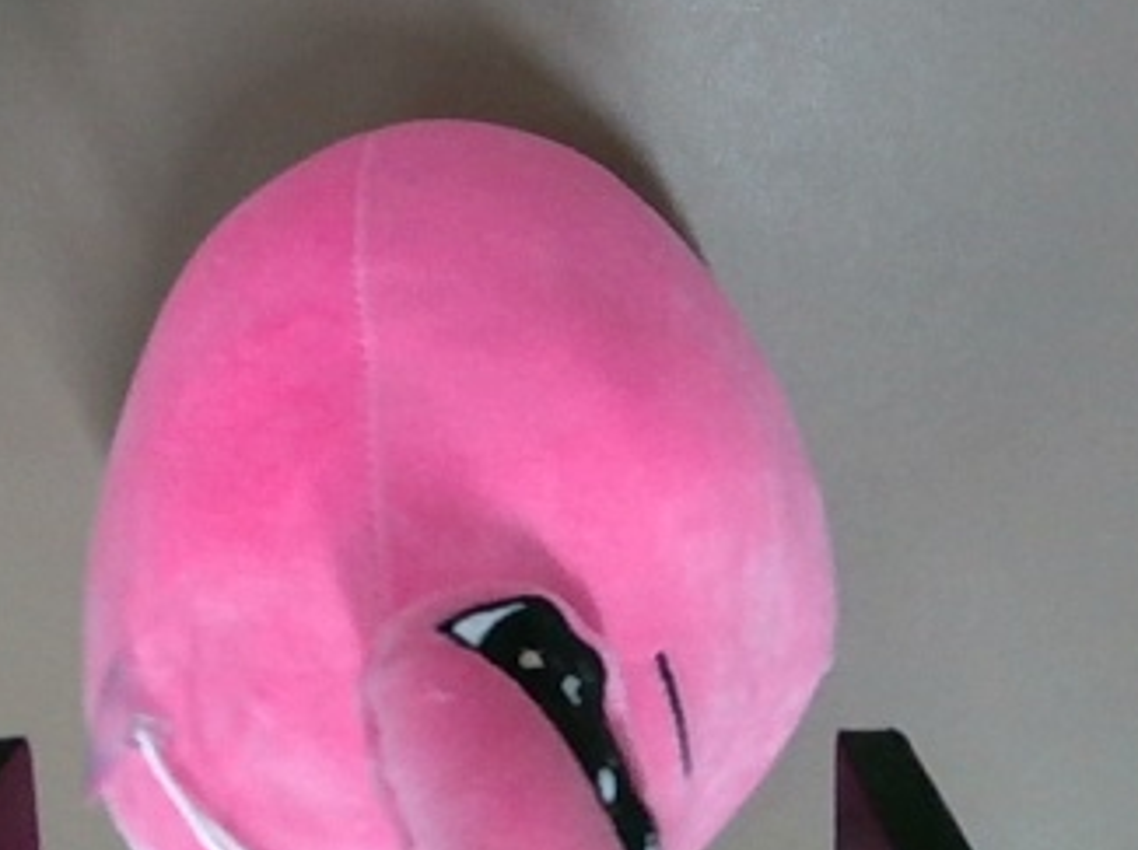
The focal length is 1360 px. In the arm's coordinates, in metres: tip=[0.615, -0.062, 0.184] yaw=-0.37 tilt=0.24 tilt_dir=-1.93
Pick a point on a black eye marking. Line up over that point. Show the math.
Black eye marking: pixel (523, 634)
Going straight down, the gripper lands at: (453, 500)
Offset right in the picture ~ 0.011 m
Offset up in the picture ~ -0.010 m
Picture right, in the arm's axes = (cos(yaw), sin(yaw)) = (cos(-0.37), sin(-0.37)) = (0.932, -0.362)
Picture up, in the arm's axes = (-sin(yaw), cos(yaw)) = (0.362, 0.932)
Move = offset right * picture right + offset up * picture up = 0.011 * (0.932, -0.362) + (-0.010) * (0.362, 0.932) = (0.007, -0.013) m
New position = tip + move = (0.615, -0.062) + (0.007, -0.013) = (0.622, -0.075) m
Length of the move = sqrt(0.007**2 + (-0.013)**2) = 0.015 m
Lined up before moving (within 0.02 m)? 0.015 < 0.02, so yes
